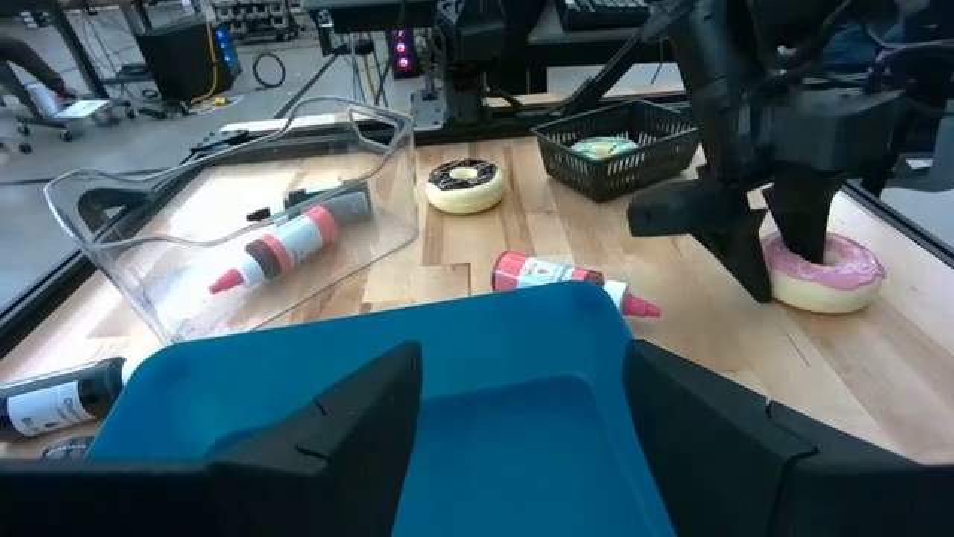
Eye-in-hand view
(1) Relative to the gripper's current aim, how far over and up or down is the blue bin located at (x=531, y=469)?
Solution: To face the blue bin head-on, the hand should translate 2 centimeters to the right and 13 centimeters down.
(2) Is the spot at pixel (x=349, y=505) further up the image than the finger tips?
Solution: No.
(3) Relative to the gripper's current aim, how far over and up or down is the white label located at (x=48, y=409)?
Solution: To face the white label located at (x=48, y=409) head-on, the hand should translate 27 centimeters to the left and 12 centimeters down.
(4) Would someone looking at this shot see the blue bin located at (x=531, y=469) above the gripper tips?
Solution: No.
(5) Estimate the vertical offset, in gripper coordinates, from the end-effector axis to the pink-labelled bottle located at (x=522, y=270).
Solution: For the arm to point straight at the pink-labelled bottle located at (x=522, y=270), its up/down shift in the gripper's own frame is 6 centimeters down.
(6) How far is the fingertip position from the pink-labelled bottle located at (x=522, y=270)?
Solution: The straight-line distance between the gripper tips and the pink-labelled bottle located at (x=522, y=270) is 24 centimeters.
